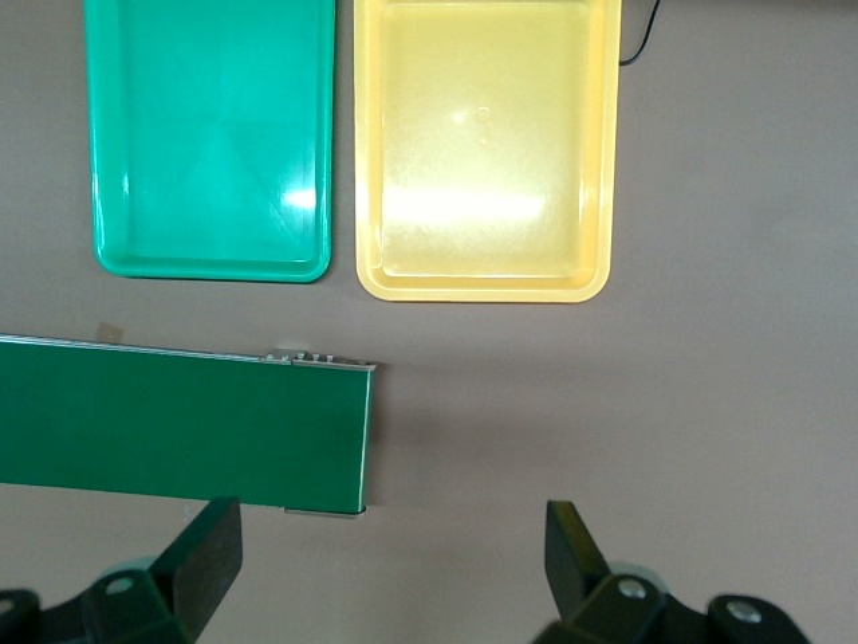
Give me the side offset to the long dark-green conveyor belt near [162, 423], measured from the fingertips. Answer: 10.2 in left
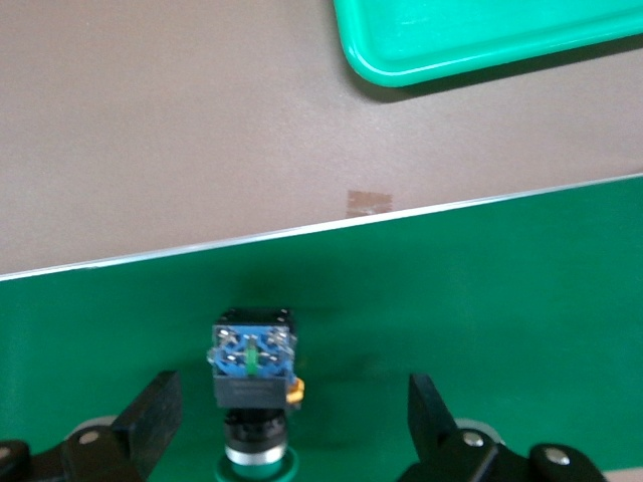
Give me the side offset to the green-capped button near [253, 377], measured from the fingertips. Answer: 0.7 in left
